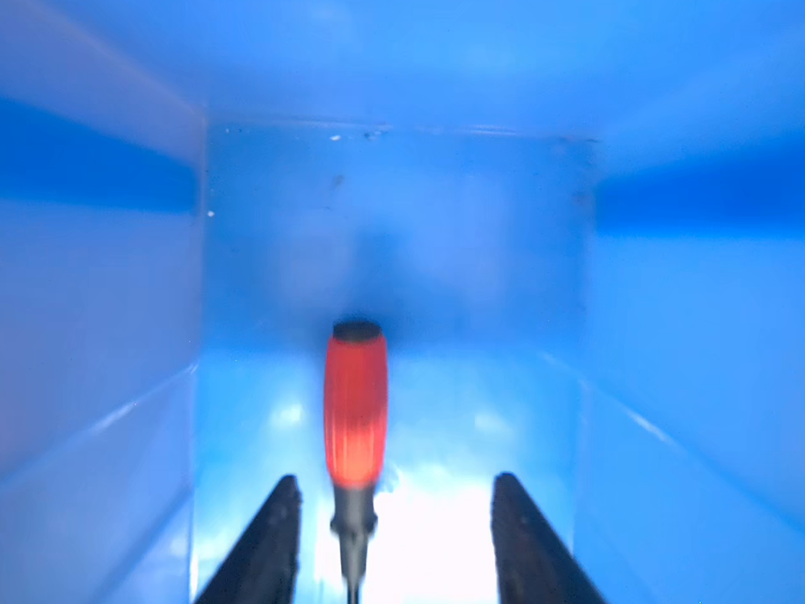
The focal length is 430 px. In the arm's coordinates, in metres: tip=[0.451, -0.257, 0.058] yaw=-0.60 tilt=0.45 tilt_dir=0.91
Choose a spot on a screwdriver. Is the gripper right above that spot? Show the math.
Screwdriver: at (355, 409)
Where the gripper would land: (393, 417)
Offset right in the picture: about -0.012 m
Offset up in the picture: about 0.010 m
Picture right, in the arm's axes = (cos(yaw), sin(yaw)) = (cos(-0.60), sin(-0.60)) = (0.825, -0.565)
Picture up, in the arm's axes = (-sin(yaw), cos(yaw)) = (0.565, 0.825)
Move = offset right * picture right + offset up * picture up = -0.012 * (0.825, -0.565) + 0.010 * (0.565, 0.825) = (-0.004, 0.015) m
Goal = tip + move = (0.451, -0.257) + (-0.004, 0.015) = (0.447, -0.242) m
Length of the move = sqrt((-0.004)^2 + 0.015^2) = 0.016 m
Lined up (within 0.02 m)? 0.016 < 0.02, so yes
